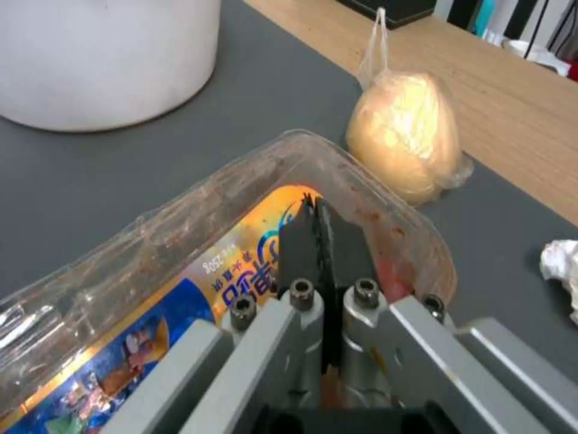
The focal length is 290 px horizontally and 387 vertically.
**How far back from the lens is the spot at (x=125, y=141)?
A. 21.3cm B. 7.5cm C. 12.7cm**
A

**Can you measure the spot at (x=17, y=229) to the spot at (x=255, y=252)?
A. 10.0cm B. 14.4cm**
B

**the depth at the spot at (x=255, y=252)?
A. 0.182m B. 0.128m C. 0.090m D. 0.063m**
B

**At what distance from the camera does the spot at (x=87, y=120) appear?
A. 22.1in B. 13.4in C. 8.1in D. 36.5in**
C

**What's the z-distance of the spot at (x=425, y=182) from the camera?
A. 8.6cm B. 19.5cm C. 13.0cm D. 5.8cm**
B

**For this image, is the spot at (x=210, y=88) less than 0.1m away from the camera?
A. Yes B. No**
B

